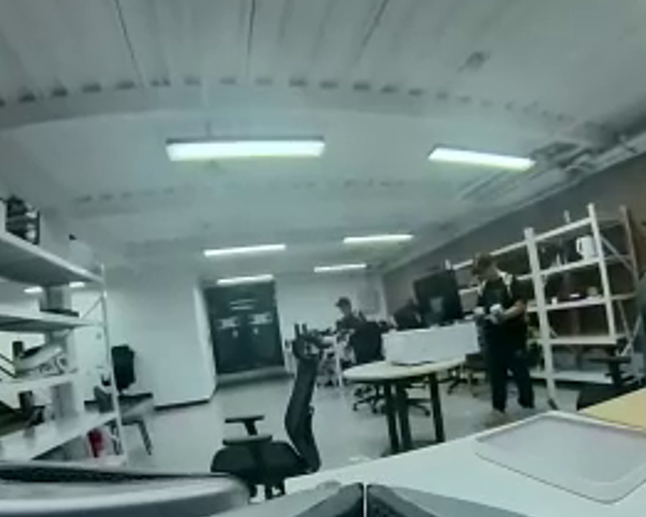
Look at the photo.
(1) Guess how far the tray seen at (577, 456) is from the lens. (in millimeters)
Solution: About 571 mm from the camera.
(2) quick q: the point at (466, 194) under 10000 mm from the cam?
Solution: Yes
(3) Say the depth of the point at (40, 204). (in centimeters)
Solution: Looks like 332.0 cm.
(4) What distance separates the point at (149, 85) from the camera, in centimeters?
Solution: It's roughly 238.7 cm from the lens.
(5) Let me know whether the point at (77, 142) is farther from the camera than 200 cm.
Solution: Yes
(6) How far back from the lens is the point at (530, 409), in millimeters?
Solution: Roughly 3177 mm.
